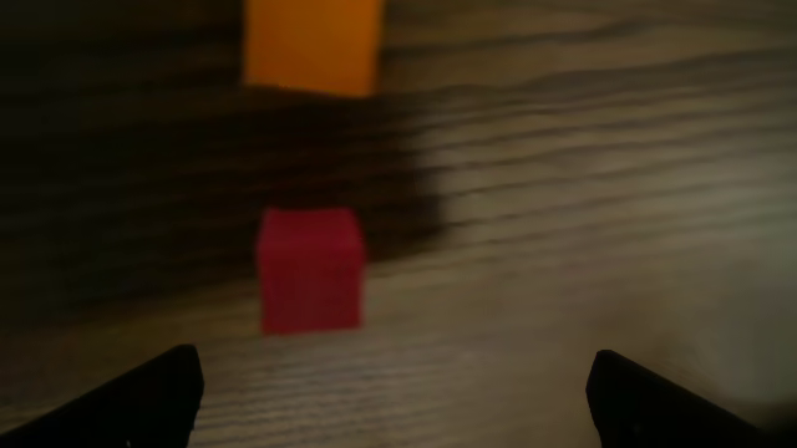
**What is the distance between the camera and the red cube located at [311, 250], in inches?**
approx. 3.9 inches

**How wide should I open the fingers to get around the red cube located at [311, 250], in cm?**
approx. 2.5 centimetres

